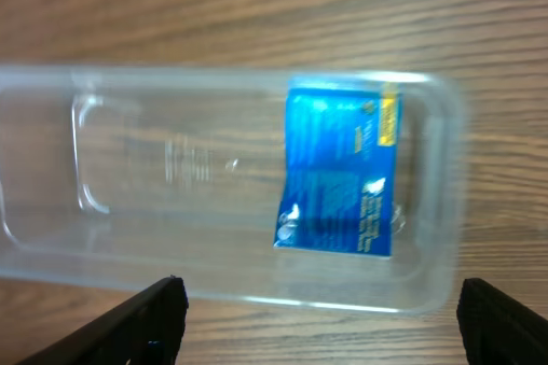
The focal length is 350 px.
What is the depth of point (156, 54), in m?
0.291
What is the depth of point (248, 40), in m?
0.281
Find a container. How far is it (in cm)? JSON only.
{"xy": [137, 182], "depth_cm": 31.1}
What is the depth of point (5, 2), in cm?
30.1
